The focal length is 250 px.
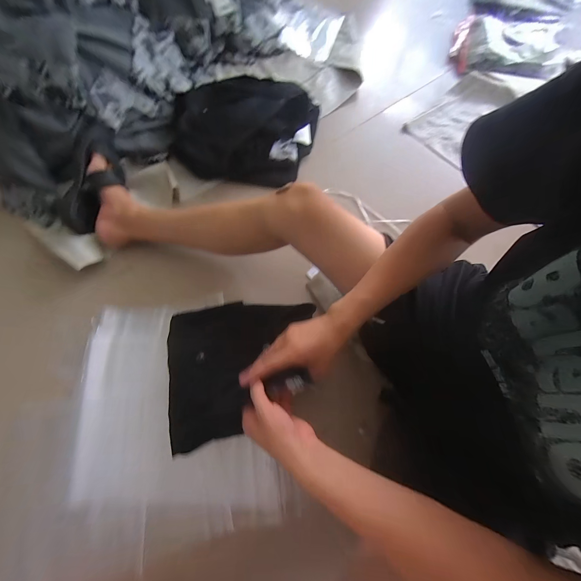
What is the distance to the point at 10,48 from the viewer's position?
56.1 centimetres

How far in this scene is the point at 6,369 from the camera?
53.5 centimetres

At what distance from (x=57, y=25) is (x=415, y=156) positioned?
3.342 feet

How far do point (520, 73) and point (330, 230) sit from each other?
3.984ft

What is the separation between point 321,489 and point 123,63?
1083 millimetres

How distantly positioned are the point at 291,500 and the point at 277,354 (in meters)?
0.298

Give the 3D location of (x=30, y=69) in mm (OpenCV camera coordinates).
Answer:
(-599, -509, 578)

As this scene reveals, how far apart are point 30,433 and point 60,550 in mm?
212

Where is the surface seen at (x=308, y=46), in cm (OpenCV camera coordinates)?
(7.5, -100.7, 103.5)

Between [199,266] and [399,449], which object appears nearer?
[399,449]

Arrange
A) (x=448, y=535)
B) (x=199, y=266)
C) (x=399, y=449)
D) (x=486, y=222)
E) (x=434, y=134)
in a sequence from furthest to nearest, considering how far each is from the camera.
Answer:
(x=434, y=134), (x=199, y=266), (x=399, y=449), (x=486, y=222), (x=448, y=535)

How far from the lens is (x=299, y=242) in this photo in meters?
0.508

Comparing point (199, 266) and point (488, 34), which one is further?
point (488, 34)

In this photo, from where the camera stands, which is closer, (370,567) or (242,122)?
(370,567)

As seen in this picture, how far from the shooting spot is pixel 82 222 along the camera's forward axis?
61.0 centimetres

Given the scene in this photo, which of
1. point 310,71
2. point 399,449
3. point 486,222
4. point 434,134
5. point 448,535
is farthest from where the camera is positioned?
point 310,71

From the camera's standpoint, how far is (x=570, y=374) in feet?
0.734

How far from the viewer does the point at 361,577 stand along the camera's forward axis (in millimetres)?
354

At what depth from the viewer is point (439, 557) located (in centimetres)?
26.4

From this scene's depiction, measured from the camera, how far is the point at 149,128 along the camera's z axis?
741mm

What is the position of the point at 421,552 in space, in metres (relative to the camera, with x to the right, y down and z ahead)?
(0.140, 0.280, 0.268)

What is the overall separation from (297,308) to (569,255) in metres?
0.433

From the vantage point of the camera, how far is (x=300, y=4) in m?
1.134
